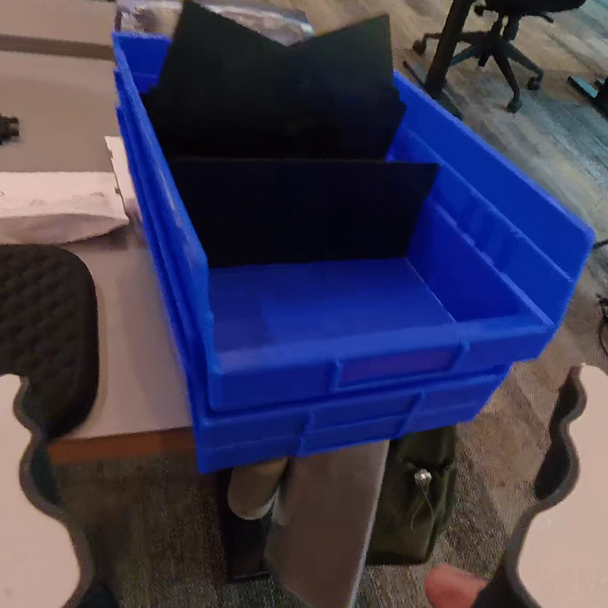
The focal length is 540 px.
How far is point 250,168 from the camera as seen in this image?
0.35 meters

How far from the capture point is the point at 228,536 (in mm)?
982

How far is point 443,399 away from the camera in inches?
13.31

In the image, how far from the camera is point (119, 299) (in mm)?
439

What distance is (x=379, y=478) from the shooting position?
0.56 metres

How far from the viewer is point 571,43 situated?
3.83 meters

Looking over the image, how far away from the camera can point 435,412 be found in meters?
0.34
